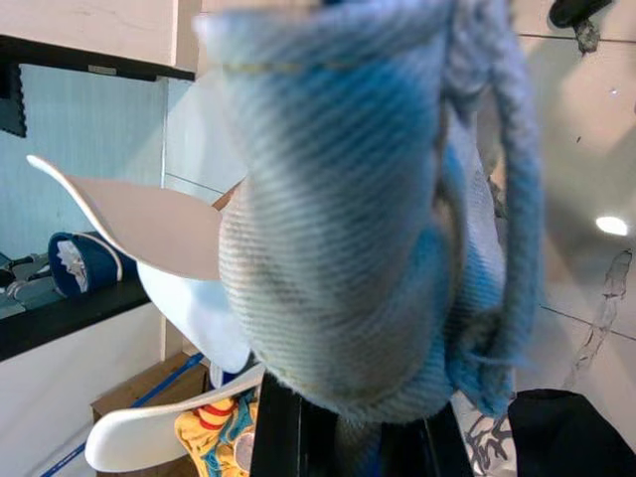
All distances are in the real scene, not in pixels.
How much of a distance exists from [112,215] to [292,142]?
0.586 m

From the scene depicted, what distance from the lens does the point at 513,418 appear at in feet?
1.159

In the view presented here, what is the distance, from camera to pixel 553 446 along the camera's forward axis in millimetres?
328

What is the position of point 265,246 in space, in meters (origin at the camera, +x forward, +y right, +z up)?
(0.061, -0.008, -0.001)

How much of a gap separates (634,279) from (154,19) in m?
1.310

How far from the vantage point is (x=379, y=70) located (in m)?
0.052

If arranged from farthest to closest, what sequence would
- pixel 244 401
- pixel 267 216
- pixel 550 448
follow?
pixel 244 401
pixel 550 448
pixel 267 216

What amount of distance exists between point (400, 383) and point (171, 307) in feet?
3.127

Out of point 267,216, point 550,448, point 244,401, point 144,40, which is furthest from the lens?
point 144,40

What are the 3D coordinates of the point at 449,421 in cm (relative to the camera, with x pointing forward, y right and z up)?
(6.8, 2.2, -3.1)

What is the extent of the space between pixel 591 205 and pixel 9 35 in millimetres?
1263

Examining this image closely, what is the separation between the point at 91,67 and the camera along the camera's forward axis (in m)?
1.006

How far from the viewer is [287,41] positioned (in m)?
0.051

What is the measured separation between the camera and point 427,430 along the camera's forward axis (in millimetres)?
66

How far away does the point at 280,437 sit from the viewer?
65 mm

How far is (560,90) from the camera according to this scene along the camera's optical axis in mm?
771

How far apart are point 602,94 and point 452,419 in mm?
894

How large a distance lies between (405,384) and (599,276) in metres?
0.932

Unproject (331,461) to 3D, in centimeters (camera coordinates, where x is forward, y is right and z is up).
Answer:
(6.8, 0.2, -3.8)

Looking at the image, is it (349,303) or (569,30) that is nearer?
(349,303)

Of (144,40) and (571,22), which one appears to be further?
(144,40)

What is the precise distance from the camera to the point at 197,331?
908 millimetres

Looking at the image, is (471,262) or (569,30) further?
(569,30)
